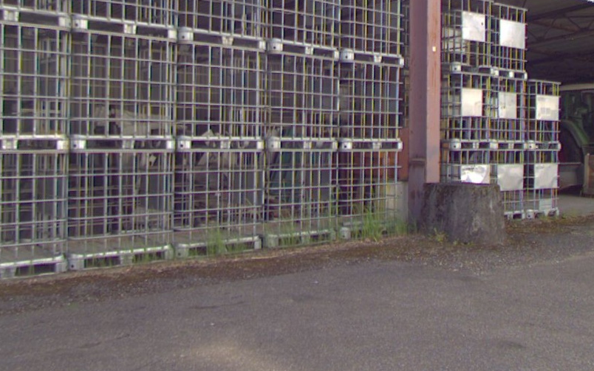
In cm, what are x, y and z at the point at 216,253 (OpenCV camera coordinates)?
(-89, 72, 817)

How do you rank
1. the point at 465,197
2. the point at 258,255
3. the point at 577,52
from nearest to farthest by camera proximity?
the point at 258,255
the point at 465,197
the point at 577,52

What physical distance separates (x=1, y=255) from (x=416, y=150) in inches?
241

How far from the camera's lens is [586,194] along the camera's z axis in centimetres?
1753

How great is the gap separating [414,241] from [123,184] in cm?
379

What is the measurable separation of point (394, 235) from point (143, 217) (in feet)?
11.0

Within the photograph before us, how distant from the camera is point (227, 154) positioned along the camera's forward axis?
9.71 m

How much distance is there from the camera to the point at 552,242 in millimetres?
9964

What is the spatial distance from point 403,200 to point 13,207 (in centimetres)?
560

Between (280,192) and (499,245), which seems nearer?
(499,245)

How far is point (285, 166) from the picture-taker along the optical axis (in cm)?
891

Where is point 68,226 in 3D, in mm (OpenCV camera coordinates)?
(-2256, 380, 7227)

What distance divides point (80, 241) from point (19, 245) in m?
0.66

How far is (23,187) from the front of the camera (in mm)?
8037

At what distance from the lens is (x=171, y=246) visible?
7.80 m

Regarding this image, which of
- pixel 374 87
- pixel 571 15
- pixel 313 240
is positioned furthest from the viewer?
pixel 571 15

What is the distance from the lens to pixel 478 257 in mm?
8522

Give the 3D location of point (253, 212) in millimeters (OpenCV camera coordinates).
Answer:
(-616, 362, 10410)

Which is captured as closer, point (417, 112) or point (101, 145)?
point (101, 145)

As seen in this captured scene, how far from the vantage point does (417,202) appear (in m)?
10.8

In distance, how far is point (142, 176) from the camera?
846 cm

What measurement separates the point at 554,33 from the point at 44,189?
22.5m

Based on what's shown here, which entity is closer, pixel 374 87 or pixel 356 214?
pixel 356 214
